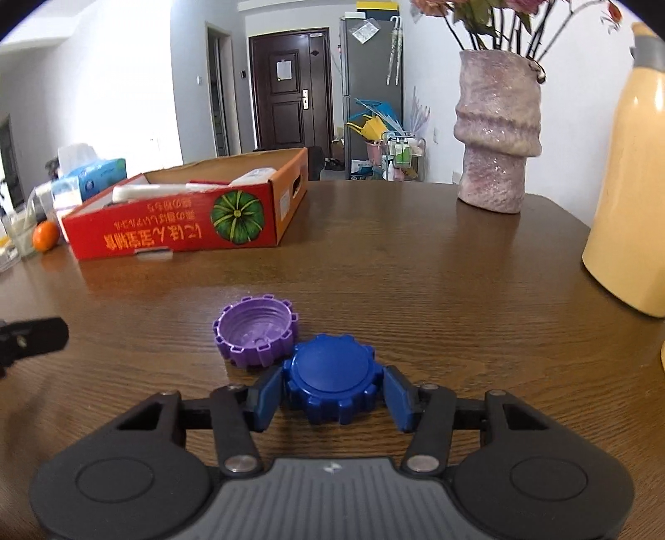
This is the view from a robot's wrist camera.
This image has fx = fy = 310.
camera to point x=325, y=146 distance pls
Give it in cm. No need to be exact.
416 cm, roughly.
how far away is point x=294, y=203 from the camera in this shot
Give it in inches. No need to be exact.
15 in or so.
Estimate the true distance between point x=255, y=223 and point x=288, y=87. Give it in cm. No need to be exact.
Estimated: 455 cm.
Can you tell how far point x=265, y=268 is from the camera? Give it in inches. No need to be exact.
11 in from the camera.
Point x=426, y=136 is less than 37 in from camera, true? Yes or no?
no
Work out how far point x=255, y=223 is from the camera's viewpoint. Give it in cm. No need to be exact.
Roughly 30 cm from the viewpoint.
